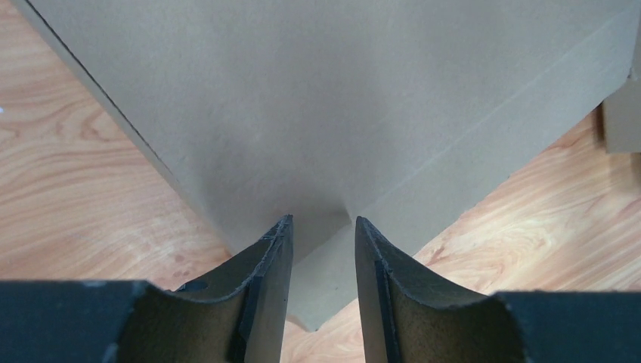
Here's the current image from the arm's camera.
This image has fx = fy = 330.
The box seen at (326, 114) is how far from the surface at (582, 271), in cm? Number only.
31.9

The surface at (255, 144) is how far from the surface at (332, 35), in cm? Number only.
6.4

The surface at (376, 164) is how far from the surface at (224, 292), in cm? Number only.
11.4

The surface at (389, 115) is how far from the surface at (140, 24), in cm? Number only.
12.0

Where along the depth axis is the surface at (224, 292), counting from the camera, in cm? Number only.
6.8

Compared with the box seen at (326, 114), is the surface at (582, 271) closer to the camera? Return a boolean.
False

